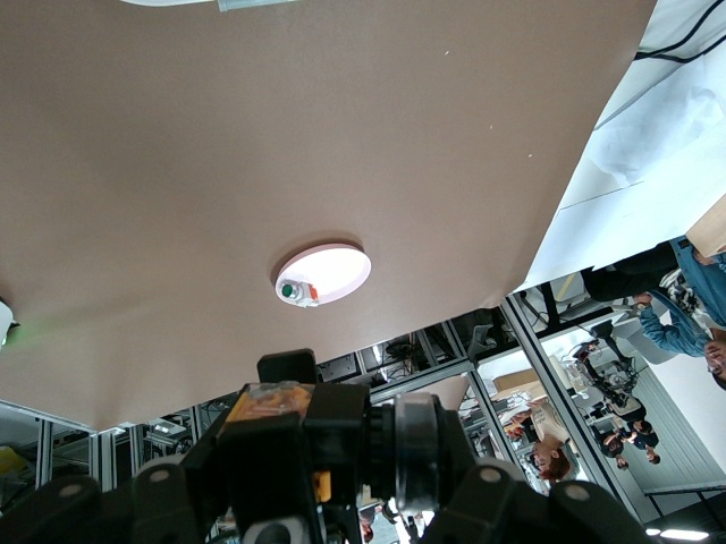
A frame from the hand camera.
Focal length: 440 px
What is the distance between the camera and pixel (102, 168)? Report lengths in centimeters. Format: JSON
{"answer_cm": 49.3}

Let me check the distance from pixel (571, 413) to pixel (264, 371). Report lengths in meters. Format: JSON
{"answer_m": 1.002}

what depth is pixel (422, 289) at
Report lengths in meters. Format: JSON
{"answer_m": 1.028}

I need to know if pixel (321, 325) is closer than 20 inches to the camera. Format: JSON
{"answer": false}

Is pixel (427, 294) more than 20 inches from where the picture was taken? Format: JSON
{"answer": true}

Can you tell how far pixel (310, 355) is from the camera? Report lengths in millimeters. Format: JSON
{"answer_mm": 326}

